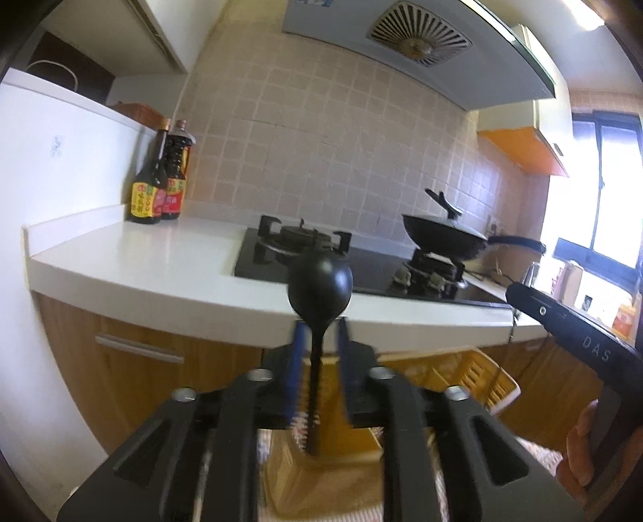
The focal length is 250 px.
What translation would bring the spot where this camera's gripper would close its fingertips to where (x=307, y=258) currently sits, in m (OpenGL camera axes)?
(-0.006, 0.038, 0.021)

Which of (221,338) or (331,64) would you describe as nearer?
(221,338)

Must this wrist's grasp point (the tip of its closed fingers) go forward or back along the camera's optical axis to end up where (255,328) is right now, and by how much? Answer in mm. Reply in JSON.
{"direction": "forward", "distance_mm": 137}

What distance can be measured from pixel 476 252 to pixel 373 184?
0.45m

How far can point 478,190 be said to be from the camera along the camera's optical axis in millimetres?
1000

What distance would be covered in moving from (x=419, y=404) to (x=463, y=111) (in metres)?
1.28

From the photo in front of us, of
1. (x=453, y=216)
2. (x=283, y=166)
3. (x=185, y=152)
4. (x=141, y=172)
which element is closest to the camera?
(x=141, y=172)

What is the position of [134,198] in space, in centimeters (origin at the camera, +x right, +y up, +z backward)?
(-45.5, 16.6, -45.8)

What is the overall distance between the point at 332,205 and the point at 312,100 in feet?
1.30

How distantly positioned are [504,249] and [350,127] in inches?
35.87

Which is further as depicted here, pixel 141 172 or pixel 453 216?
pixel 453 216

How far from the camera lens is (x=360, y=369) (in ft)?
0.28

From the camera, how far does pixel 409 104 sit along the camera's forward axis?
0.80 meters

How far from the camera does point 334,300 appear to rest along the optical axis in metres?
0.11

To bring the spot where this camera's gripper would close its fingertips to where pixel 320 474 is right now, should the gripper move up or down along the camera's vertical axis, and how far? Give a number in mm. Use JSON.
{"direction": "down", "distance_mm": 64}

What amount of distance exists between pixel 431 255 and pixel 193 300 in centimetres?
70.7

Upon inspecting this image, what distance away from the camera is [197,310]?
24.6 centimetres

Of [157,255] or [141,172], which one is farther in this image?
[141,172]

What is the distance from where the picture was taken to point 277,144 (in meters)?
0.75

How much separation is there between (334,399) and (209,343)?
18.4 cm

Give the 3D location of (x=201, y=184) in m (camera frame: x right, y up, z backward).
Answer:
(-0.402, 0.275, -0.725)

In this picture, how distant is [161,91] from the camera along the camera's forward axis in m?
0.55

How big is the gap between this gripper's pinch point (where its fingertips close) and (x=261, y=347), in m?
0.18

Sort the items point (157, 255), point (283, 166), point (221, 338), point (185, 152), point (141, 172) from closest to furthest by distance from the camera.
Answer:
point (221, 338), point (157, 255), point (141, 172), point (185, 152), point (283, 166)

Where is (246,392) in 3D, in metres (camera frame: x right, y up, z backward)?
(-0.024, -0.040, -0.068)

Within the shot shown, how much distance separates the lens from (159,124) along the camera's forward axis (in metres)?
0.45

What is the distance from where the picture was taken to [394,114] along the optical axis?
0.80 m
